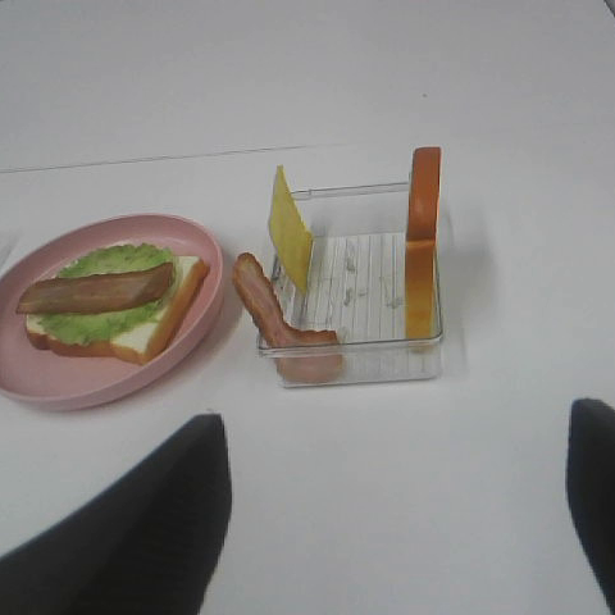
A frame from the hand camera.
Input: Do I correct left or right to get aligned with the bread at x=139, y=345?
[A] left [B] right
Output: [A]
